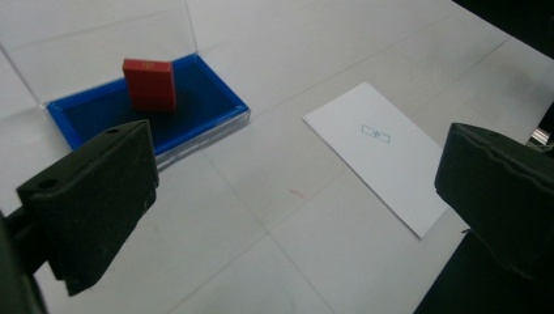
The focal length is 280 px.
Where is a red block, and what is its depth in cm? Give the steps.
Position in the image: (149, 75)
Opposite edges: (127, 85), (174, 85)
Size in the image = 174 - 127 = 47 px
Physical size ~ 3.4 cm
Distance = focal length * physical size / size in the image = 280 * 3.4 / 47 = 20.3 cm
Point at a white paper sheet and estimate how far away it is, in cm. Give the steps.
Position in the image: (382, 144)
Opposite edges: (337, 98), (444, 209)
Size in the image = sqrt((444 - 337)**2 + (209 - 98)**2) = 154 px
Physical size ~ 14.8 cm
Distance = focal length * physical size / size in the image = 280 * 14.8 / 154 = 26.9 cm
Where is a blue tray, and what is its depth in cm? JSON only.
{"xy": [86, 113], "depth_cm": 21.8}
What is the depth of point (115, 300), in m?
0.17
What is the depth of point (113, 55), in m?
0.28
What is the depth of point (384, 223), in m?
0.23
